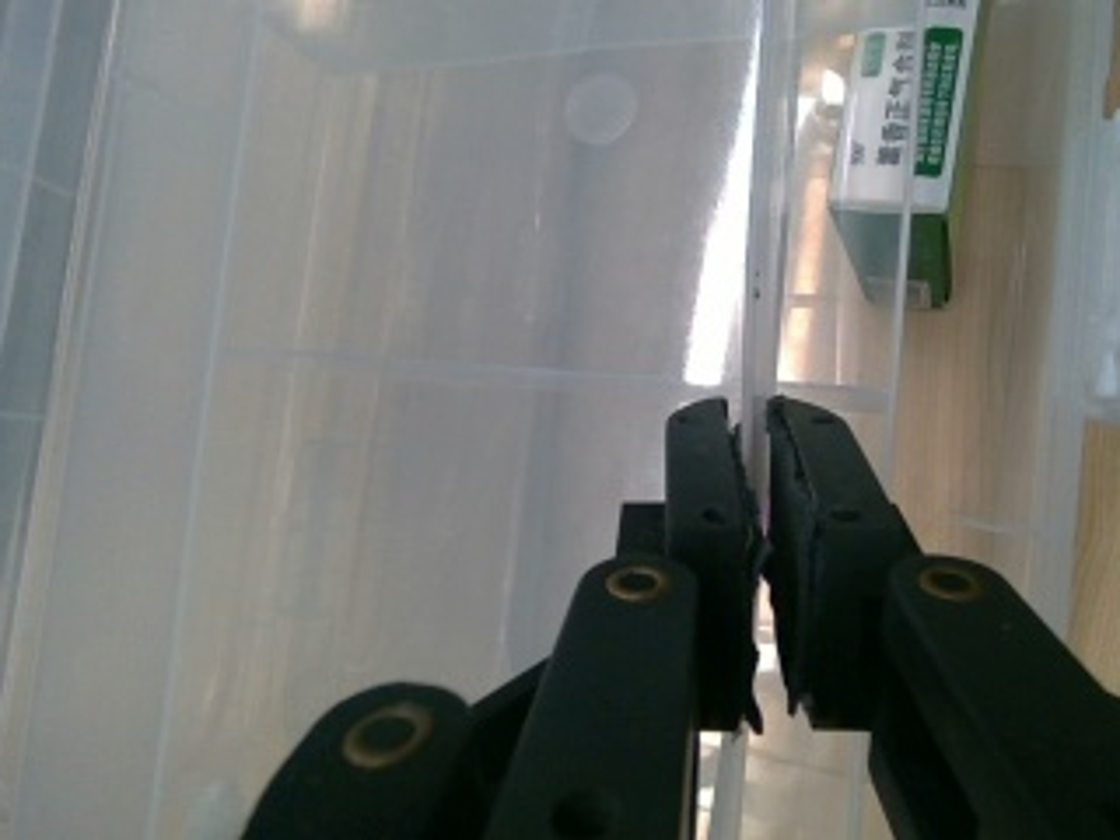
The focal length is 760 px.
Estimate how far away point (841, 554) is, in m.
0.081
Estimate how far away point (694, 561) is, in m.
0.084
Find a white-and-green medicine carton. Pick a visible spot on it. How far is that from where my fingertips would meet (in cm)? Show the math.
Where the fingertips would meet: at (738, 469), depth: about 11.4 cm
White-and-green medicine carton: at (911, 71), depth: about 17.7 cm
Forward = object depth - fingertip depth = 17.7 - 11.4 = 6.3 cm
Right of the fingertips: about 4.6 cm
Down from the fingertips: about -8.9 cm
Distance = sqrt(forward^2 + right^2 + down^2) = sqrt(6.3^2 + 4.6^2 + (-8.9)^2) = 11.8 cm
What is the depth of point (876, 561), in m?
0.081
